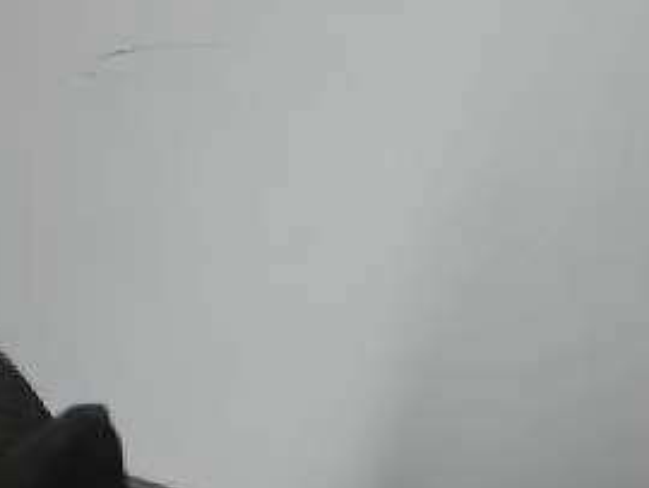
Q1. For this image, determine the depth of pixel (270, 354). I need it in centimeters. Answer in JSON.
A1. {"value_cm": 32.4}

Q2. For this image, determine the depth of the desk at (515, 49). I need it in centimeters. Answer in JSON.
A2. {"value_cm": 36.6}

Q3. For this image, determine the depth of pixel (106, 3). I need it in centimeters. Answer in JSON.
A3. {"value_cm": 37.8}

Q4. For this image, determine the depth of pixel (215, 400). I need it in centimeters. Answer in JSON.
A4. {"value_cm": 31.8}

Q5. For this image, determine the depth of pixel (63, 438). I need it in centimeters. Answer in JSON.
A5. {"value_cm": 11.1}

Q6. For this image, determine the depth of pixel (385, 244). I need it in centimeters. Answer in JSON.
A6. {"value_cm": 33.7}

Q7. Tell me the distance from the viewpoint to pixel (1, 236). I need it in centimeters. Answer in JSON.
A7. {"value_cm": 34.2}

